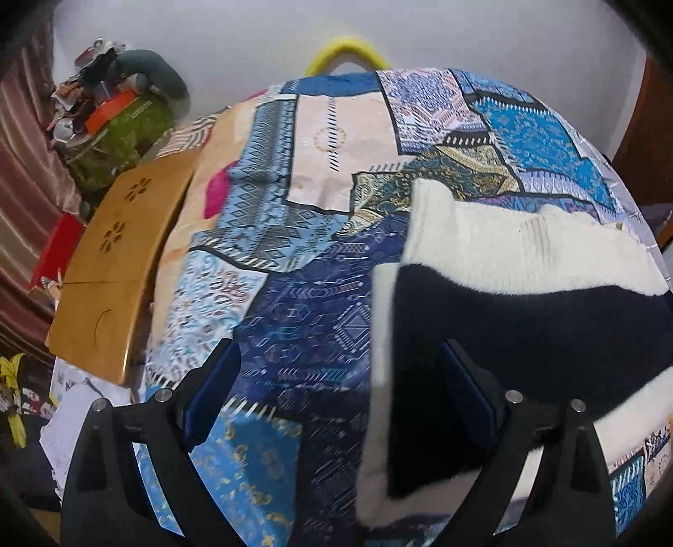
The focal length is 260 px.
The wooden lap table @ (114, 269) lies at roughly 13 in from the camera.
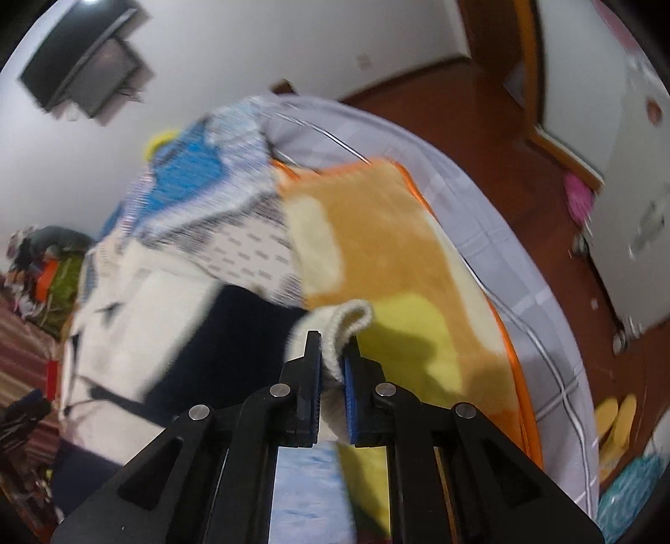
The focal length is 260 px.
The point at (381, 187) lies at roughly 11 in from the camera.
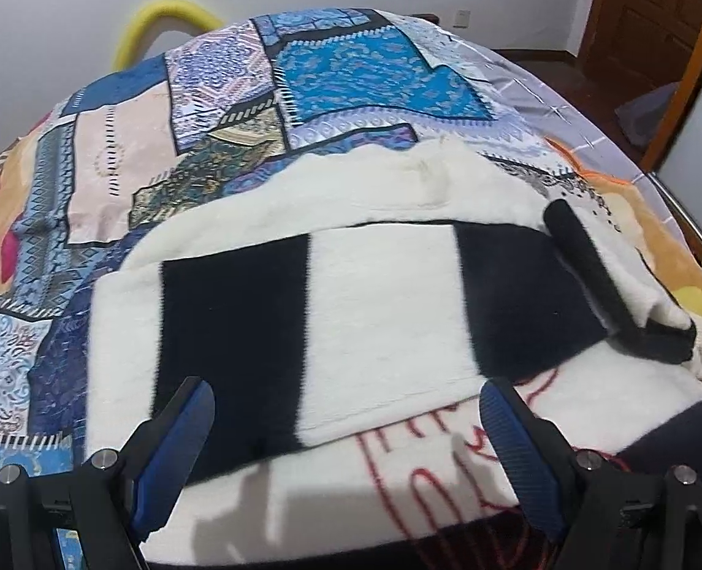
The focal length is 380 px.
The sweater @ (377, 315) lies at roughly 8 in from the camera.
